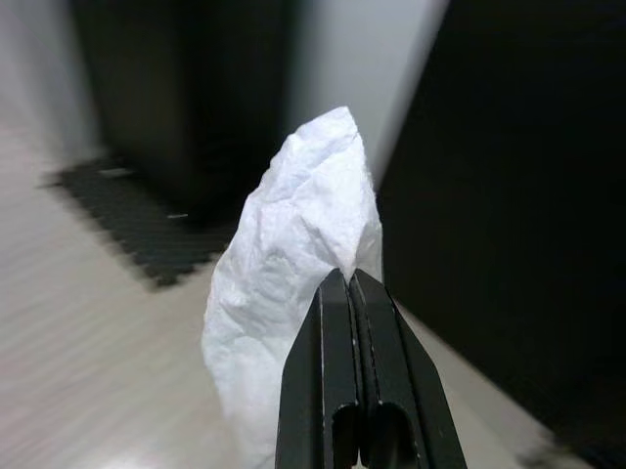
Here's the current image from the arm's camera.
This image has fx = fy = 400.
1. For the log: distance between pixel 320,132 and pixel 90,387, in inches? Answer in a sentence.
Taking depth into account, pixel 320,132 and pixel 90,387 are 35.3 inches apart.
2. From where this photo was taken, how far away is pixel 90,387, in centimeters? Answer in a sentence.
In camera coordinates, pixel 90,387 has a depth of 82.3 centimeters.
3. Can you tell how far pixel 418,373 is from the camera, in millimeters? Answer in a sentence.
Pixel 418,373 has a depth from the camera of 74 millimeters.
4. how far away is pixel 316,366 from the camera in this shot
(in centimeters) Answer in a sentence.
From the lens, pixel 316,366 is about 7.4 centimeters away.
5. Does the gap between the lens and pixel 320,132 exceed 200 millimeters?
No
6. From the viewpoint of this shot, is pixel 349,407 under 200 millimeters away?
Yes
